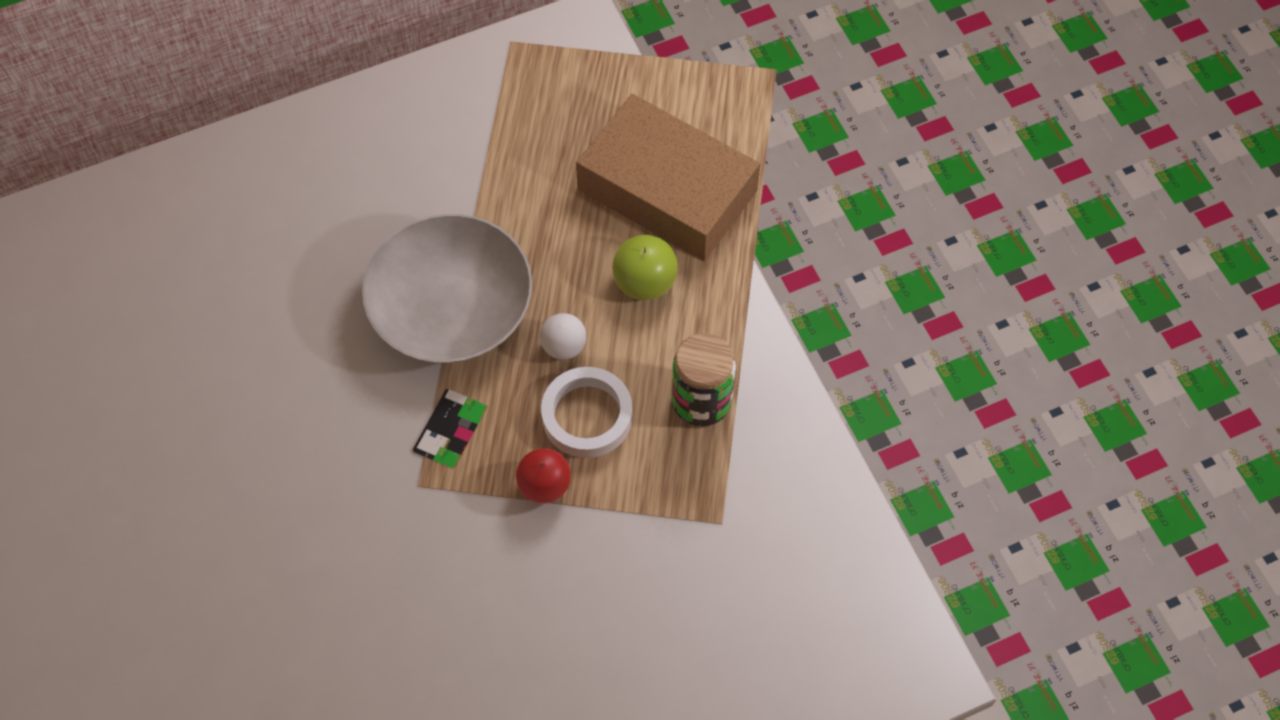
what is distance of the card at (x=450, y=428) to the camera
(a) 1.8 feet (b) 6.3 feet (c) 4.1 feet (d) 2.7 feet
b
What is the distance between the camera and the bowl at (x=447, y=288)?
(a) 13.1 feet (b) 3.3 feet (c) 6.5 feet (d) 26.2 feet
c
What's the depth to the ball at (x=563, y=336)?
(a) 6.2 feet (b) 13.4 feet
a
Depth estimate for the point at (x=1225, y=77), please.
(a) 9.8 feet (b) 5.8 feet (c) 27.3 feet (d) 16.3 feet
a
